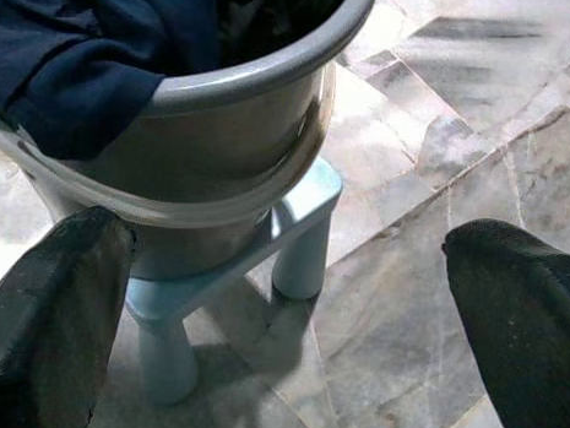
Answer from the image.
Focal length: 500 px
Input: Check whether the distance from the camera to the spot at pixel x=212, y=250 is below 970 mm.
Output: Yes
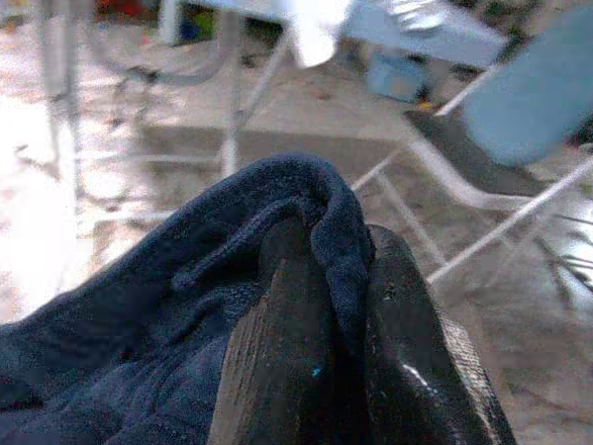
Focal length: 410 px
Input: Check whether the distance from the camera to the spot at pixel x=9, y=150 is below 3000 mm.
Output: Yes
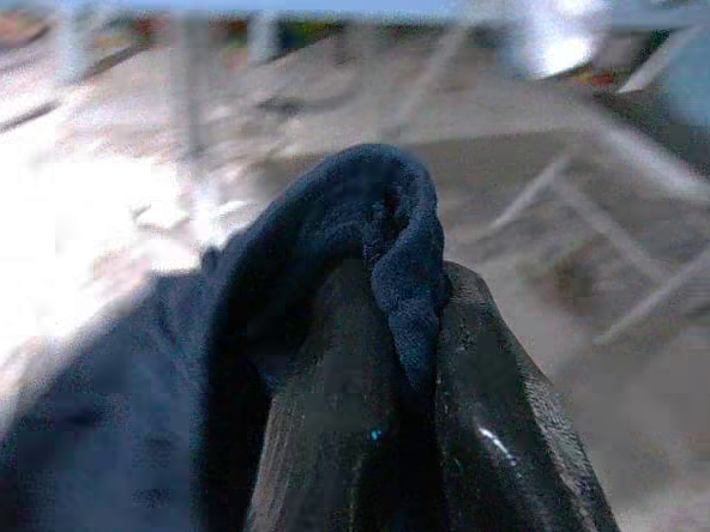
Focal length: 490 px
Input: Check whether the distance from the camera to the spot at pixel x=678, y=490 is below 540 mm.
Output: No
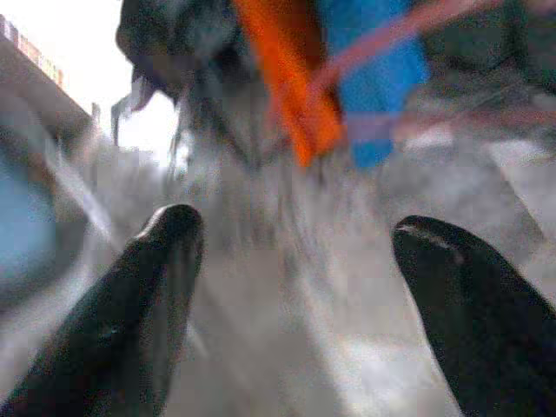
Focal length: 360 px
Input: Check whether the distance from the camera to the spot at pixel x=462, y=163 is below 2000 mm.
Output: Yes
